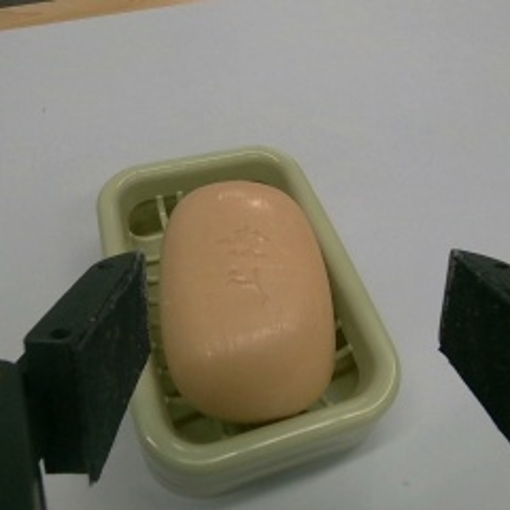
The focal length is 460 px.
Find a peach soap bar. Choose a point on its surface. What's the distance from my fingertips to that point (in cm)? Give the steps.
Where the fingertips would meet: pixel (288, 281), depth ≈ 11.2 cm
Peach soap bar: pixel (245, 292), depth ≈ 13.6 cm
Ahead = object depth − fingertip depth = 13.6 − 11.2 = 2.4 cm
Right of the fingertips ≈ -1.0 cm
Down from the fingertips ≈ 0.5 cm
Total distance = √(ahead² + right² + down²) = √(2.4² + (-1.0)² + 0.5²) = 2.6 cm
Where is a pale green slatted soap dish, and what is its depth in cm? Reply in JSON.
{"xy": [207, 453], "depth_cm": 12.7}
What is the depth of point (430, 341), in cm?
18.5
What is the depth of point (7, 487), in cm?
4.6
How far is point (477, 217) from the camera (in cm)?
22.4
